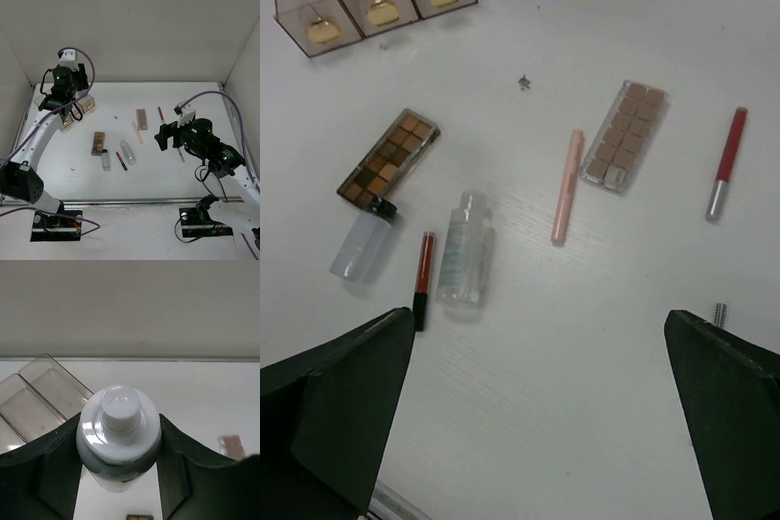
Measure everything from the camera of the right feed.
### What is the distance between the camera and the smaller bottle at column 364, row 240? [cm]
43.9

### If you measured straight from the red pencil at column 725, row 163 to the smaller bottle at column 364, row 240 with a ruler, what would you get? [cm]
37.5

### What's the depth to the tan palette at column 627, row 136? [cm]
44.7

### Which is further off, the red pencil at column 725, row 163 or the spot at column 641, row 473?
red pencil at column 725, row 163

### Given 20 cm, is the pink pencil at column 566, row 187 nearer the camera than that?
No.

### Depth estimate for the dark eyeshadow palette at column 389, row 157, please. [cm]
49.1

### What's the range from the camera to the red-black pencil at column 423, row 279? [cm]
43.4

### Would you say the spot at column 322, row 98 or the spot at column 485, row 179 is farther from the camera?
spot at column 322, row 98

